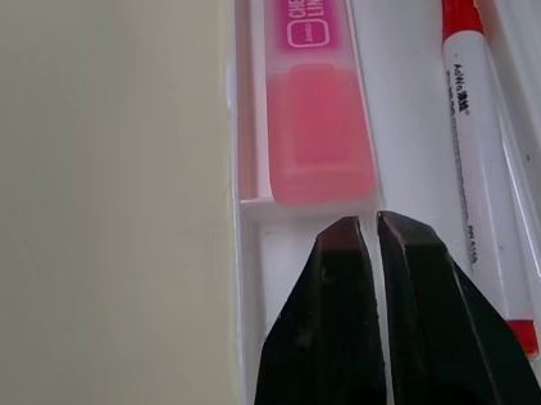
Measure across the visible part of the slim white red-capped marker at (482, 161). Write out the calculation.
Physical size ≈ 1.4 cm
Opposite edges: (459, 166), (504, 158)
Size in the image = √((504 - 459)² + (166 - 158)²) = 46 px
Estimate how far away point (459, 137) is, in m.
0.151
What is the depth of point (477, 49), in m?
0.158
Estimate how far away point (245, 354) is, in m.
0.130
